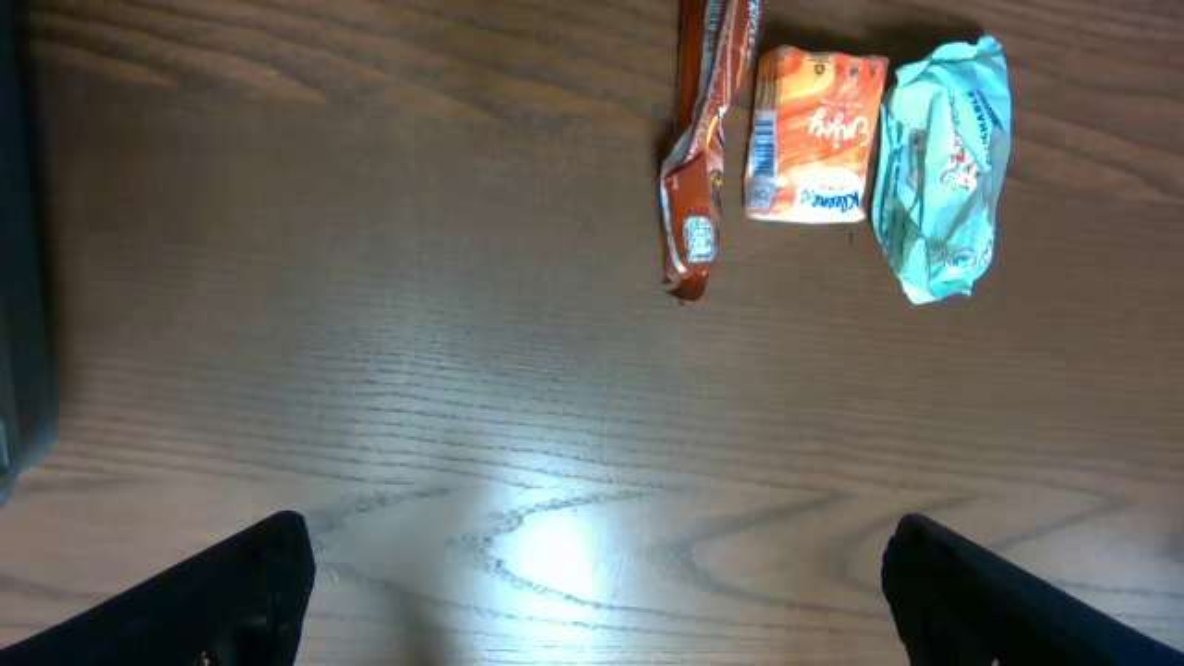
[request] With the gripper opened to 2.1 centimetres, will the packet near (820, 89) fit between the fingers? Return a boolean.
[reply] False
